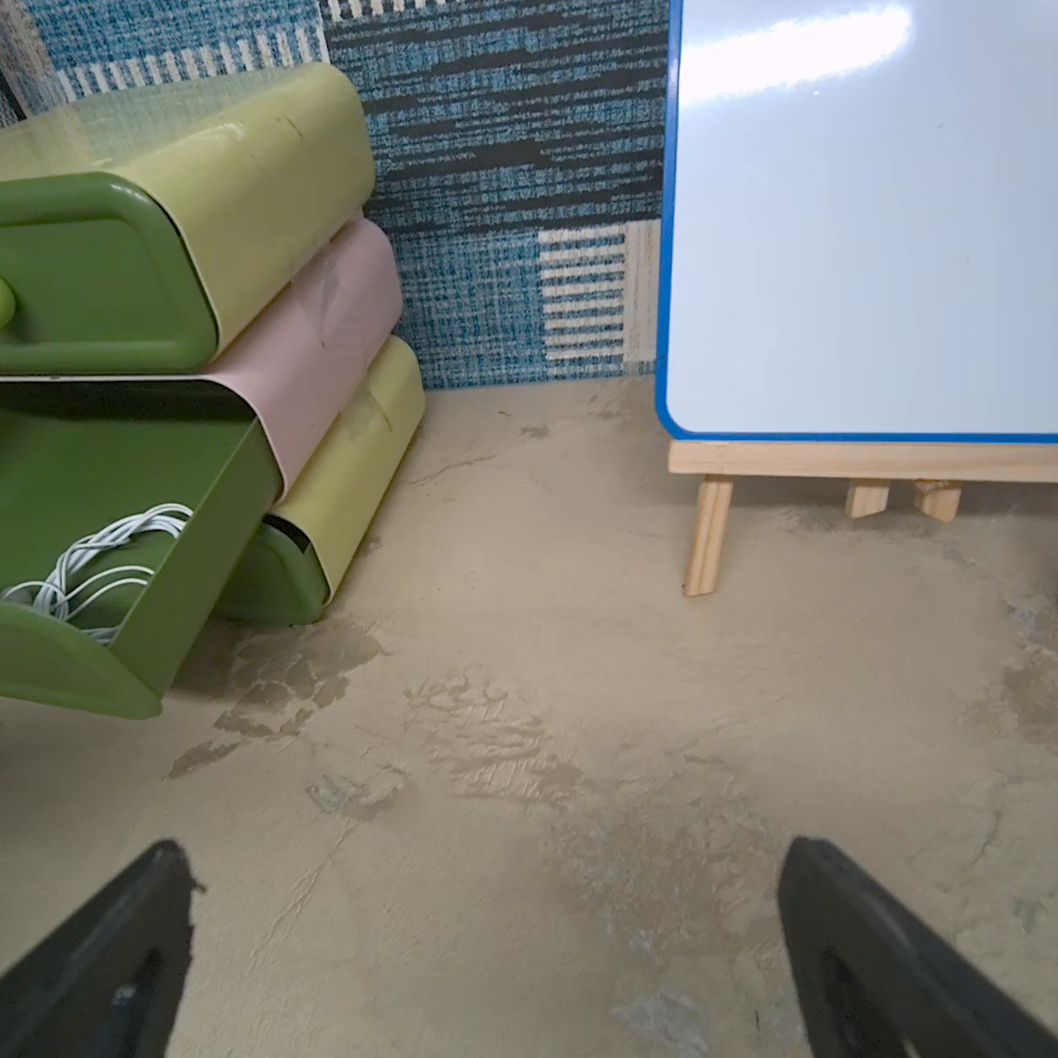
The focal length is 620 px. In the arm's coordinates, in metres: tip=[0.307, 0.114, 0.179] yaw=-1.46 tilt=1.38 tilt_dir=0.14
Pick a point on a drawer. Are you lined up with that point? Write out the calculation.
Drawer: at (48, 658)
Going straight down, the gripper lands: below the image
Error right in the image: about -0.175 m
Error up in the image: about 0.108 m
Image right, in the arm's axes = (cos(yaw), sin(yaw)) = (cos(-1.46), sin(-1.46)) = (0.111, -0.994)
Image up, in the arm's axes = (-sin(yaw), cos(yaw)) = (0.994, 0.111)
Move = error right * image right + error up * image up = -0.175 * (0.111, -0.994) + 0.108 * (0.994, 0.111) = (0.088, 0.186) m
Target = tip + move = (0.307, 0.114) + (0.088, 0.186) = (0.395, 0.300) m
Distance to move = sqrt(0.088^2 + 0.186^2) = 0.206 m
Lined up (within 0.02 m)? 0.206 >= 0.02, so no
